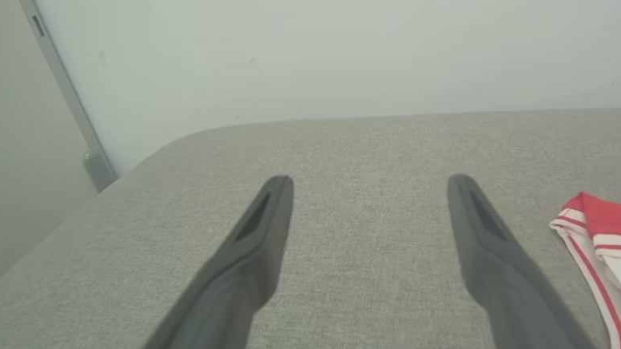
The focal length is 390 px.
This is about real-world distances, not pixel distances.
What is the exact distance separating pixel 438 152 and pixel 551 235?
155mm

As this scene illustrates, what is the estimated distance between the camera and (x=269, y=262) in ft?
0.291

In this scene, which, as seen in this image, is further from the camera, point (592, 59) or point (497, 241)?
point (592, 59)

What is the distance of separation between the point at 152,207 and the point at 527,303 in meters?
0.407

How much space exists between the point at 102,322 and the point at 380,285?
0.193 metres

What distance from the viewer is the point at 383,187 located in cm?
35.2

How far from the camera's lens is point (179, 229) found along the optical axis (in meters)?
0.370

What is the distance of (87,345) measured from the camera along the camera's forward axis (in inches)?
11.22

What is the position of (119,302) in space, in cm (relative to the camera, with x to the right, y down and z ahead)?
(-13.5, 9.2, 31.1)

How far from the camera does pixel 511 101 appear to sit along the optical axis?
632 millimetres

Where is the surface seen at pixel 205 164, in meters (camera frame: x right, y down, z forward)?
(-0.118, -0.013, 0.484)

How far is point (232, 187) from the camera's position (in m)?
0.415

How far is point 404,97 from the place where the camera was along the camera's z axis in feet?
2.250

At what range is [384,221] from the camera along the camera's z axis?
31.3 cm

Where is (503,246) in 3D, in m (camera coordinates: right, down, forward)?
(0.038, 0.015, 0.074)

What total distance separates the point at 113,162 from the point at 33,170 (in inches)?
7.15

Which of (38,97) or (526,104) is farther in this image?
(38,97)

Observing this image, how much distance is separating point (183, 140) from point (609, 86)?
68.9 centimetres

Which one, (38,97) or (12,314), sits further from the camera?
(38,97)

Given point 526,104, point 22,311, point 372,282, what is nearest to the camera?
point 372,282

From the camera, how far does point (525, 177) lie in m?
0.318

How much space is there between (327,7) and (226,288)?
0.646 metres

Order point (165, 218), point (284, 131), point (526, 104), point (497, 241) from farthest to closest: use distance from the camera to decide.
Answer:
point (526, 104) > point (284, 131) > point (165, 218) > point (497, 241)
